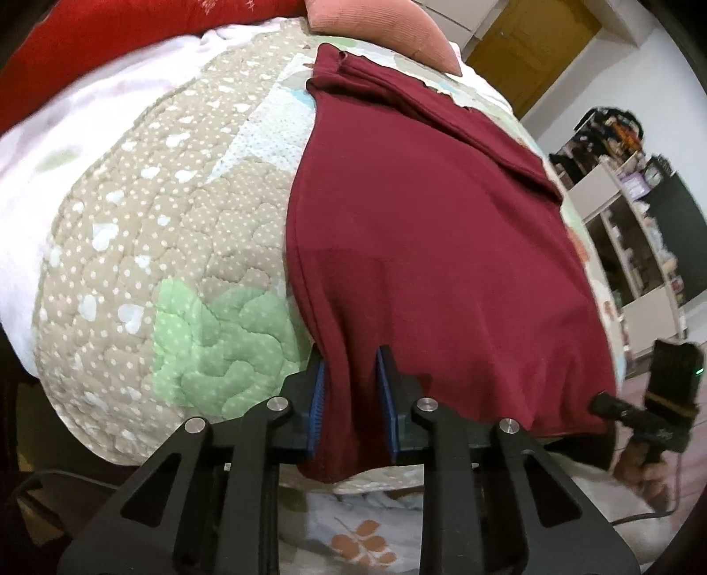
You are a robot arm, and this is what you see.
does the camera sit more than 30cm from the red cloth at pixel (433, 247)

Nope

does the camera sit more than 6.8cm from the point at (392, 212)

Yep

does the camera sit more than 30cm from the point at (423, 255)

Nope

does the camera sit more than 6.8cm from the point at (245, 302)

Yep

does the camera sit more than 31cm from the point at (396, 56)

Yep

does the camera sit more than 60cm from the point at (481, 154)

Nope

